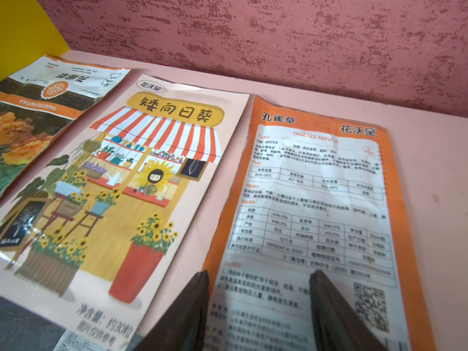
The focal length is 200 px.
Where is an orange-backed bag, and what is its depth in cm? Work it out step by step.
Pixel: (315, 211)
Opposite edges: (219, 224), (408, 223)
Apparent span = √((408 - 219)² + (224 - 223)²) = 189 px
Real span ≈ 11.3 cm
Distance = focal length · real span / apparent span = 200 · 11.3 / 189 = 12.0 cm
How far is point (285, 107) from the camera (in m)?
0.174
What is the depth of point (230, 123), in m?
0.159
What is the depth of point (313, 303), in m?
0.091
